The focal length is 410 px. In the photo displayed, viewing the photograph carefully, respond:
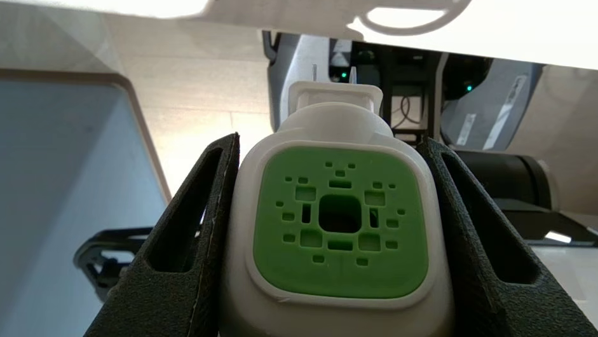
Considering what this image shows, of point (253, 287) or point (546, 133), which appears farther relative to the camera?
point (546, 133)

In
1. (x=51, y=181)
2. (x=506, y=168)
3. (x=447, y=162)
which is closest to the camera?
(x=447, y=162)

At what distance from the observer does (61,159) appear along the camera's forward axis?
3.647 feet

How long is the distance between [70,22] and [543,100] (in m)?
1.501

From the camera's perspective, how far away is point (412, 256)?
7.7 cm

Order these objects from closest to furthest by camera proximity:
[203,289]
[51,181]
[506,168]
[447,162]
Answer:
[203,289], [447,162], [506,168], [51,181]

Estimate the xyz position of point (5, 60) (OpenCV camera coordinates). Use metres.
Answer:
(-0.966, -0.355, 1.335)

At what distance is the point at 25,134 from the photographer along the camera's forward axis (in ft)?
3.756

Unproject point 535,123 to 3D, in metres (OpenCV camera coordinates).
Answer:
(0.805, -0.155, 1.416)

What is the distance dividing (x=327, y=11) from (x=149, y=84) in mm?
1259

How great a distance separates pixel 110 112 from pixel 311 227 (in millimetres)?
1333

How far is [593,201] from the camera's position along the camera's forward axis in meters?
1.662

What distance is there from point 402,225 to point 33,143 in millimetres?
1293

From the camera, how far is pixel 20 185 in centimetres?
102.7

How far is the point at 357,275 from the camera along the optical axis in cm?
7.5

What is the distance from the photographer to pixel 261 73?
129.8cm

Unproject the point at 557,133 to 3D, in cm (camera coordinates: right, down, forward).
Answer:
(89.1, -12.0, 143.8)

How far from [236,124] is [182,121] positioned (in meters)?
0.200

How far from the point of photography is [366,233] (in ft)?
0.260

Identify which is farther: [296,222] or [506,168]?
[506,168]

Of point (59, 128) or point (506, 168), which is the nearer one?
point (506, 168)

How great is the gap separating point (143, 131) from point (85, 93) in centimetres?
23.9

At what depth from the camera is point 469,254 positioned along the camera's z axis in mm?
76
